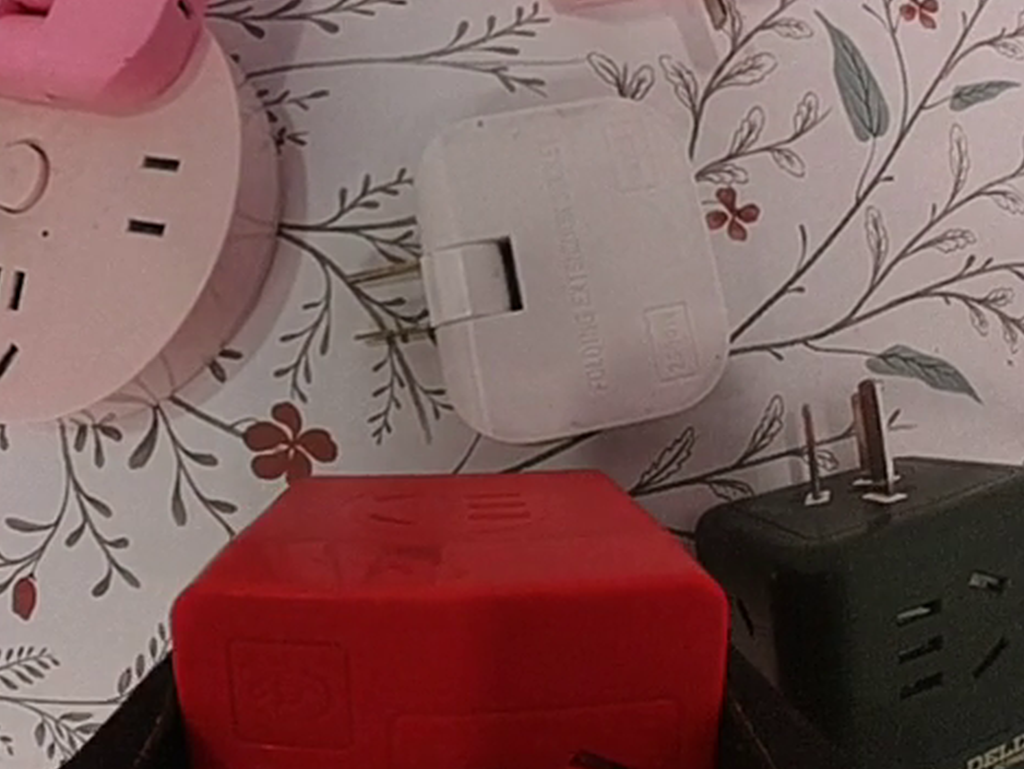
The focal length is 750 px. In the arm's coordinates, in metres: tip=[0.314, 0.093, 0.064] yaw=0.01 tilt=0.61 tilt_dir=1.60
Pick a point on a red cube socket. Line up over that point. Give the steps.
Red cube socket: pixel (418, 641)
Going straight down, the gripper lands at: (450, 662)
Offset right in the picture ≈ -0.002 m
Offset up in the picture ≈ 0.012 m
Picture right, in the arm's axes = (cos(yaw), sin(yaw)) = (cos(0.01), sin(0.01)) = (1.000, 0.010)
Picture up, in the arm's axes = (-sin(yaw), cos(yaw)) = (-0.010, 1.000)
Move = offset right × picture right + offset up × picture up = -0.002 × (1.000, 0.010) + 0.012 × (-0.010, 1.000) = (-0.002, 0.012) m
New position = tip + move = (0.314, 0.093) + (-0.002, 0.012) = (0.312, 0.105) m
Length of the move = √((-0.002)² + 0.012²) = 0.012 m
Already lined up (within 0.02 m)? 0.012 < 0.02, so yes
